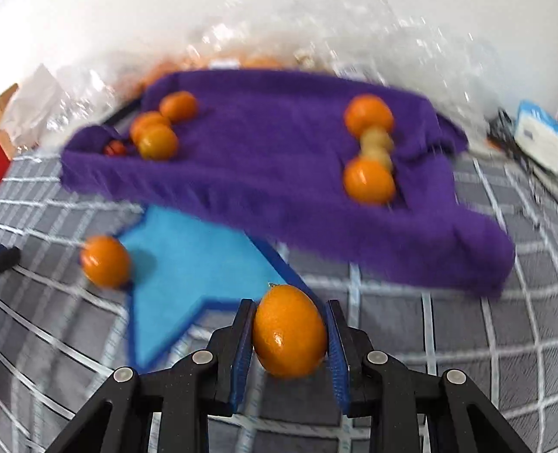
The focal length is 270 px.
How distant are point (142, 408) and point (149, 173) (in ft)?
0.46

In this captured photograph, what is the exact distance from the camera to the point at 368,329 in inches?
4.76

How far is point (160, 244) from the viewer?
0.531 feet

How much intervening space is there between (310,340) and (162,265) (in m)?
0.10

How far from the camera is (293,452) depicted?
8.3cm

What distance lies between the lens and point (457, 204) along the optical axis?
0.402 ft

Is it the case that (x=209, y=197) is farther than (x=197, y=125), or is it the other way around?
(x=197, y=125)

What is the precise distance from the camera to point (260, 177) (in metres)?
0.19

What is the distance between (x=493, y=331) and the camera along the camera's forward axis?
0.11m

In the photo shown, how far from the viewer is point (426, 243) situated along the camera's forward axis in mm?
118

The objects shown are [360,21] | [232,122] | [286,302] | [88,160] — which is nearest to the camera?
[286,302]

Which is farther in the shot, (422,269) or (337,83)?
(337,83)

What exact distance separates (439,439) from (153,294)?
0.15m

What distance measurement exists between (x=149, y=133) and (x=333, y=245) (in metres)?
0.17

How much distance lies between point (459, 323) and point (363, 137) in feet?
0.50

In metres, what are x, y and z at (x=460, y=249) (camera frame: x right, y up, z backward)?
(0.095, -0.011, -0.116)

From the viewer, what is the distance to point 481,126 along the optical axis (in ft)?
0.85

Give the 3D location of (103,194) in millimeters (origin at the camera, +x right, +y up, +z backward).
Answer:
(-152, 30, -193)

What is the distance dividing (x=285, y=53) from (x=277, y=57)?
1.4 centimetres

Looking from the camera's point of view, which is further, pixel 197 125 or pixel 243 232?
pixel 197 125

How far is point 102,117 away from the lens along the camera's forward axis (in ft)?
0.92

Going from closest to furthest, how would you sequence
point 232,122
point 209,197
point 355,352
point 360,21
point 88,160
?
point 355,352 → point 209,197 → point 88,160 → point 232,122 → point 360,21

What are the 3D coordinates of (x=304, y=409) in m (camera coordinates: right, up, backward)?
(0.010, -0.081, -0.097)
